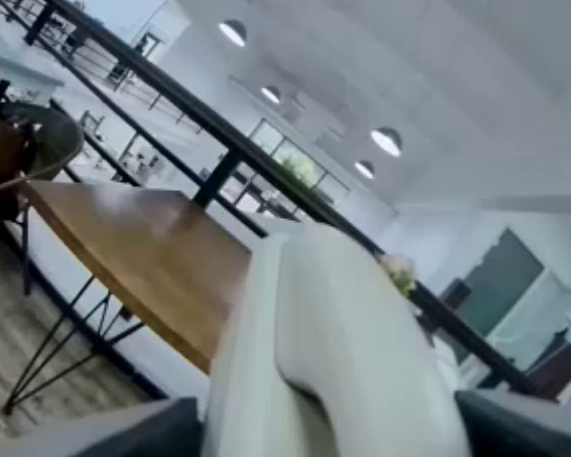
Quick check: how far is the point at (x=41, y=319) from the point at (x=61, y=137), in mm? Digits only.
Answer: 958
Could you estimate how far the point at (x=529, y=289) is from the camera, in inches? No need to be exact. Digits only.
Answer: 158
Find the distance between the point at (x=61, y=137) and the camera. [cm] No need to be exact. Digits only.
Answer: 133
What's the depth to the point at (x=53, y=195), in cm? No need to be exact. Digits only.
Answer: 64
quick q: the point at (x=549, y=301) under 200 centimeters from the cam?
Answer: nope
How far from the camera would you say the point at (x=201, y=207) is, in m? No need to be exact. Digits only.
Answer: 1.38
